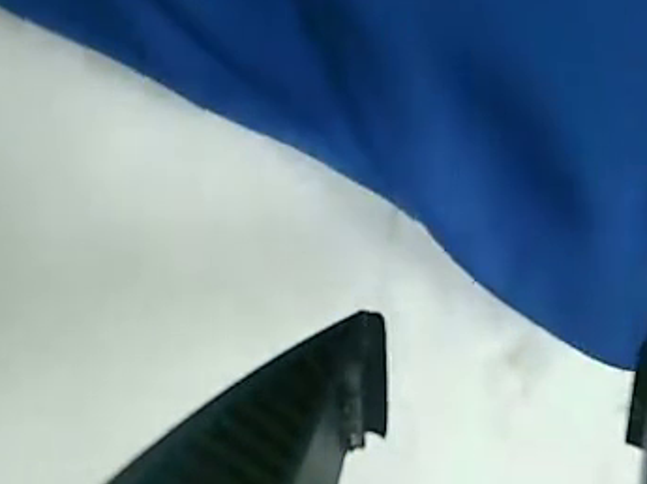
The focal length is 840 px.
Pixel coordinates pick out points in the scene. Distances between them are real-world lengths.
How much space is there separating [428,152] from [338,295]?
4.2cm

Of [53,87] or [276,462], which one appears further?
[53,87]

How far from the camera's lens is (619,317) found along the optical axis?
0.145 metres

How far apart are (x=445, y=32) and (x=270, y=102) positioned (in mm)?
34

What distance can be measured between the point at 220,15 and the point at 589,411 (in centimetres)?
11.2

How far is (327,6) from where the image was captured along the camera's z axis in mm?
143

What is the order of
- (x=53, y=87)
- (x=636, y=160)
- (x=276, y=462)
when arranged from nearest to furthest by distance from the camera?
(x=276, y=462) → (x=636, y=160) → (x=53, y=87)

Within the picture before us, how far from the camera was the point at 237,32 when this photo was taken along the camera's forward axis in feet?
0.487

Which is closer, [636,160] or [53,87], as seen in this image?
[636,160]

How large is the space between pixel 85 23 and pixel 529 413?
0.118m

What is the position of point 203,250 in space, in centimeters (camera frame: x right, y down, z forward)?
(-2.4, 0.2, 17.4)

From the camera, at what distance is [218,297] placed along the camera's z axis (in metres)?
0.177

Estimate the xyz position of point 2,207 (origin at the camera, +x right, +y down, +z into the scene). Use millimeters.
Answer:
(-61, -7, 173)

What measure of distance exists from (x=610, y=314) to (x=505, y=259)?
0.021 metres

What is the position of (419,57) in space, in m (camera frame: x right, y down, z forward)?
(0.016, -0.031, 0.141)

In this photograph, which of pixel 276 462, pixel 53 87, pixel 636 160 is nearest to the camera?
pixel 276 462

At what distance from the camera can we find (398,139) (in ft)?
0.481

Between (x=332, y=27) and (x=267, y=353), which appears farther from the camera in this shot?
(x=267, y=353)

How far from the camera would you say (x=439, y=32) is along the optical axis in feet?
0.457

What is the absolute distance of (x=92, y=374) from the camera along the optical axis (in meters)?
0.183

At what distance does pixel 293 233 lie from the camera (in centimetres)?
17.2

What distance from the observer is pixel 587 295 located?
146 mm
